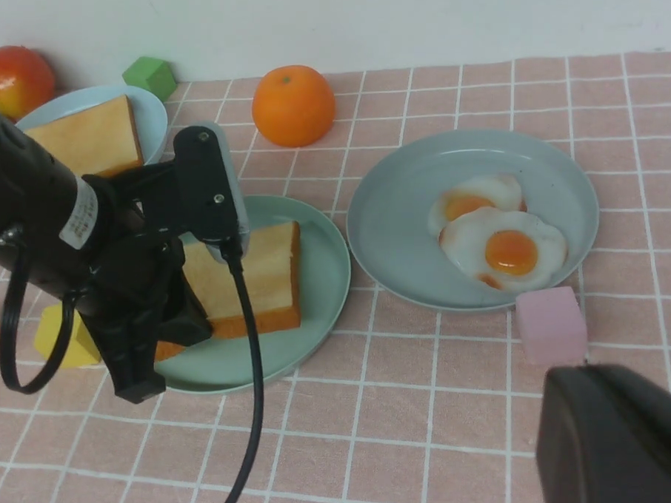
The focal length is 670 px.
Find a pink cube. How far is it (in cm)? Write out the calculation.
Pixel: (550, 324)
Edges: (520, 333), (585, 322)
Span in the image = sqrt((585 - 520)**2 + (333 - 322)**2) = 66 px
Physical span ~ 3.9 cm
Distance from the camera = focal length * physical span / span in the image = 670 * 3.9 / 66 = 39.6 cm
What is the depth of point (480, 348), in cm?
45.5
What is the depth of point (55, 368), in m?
0.357
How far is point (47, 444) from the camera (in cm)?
47.6
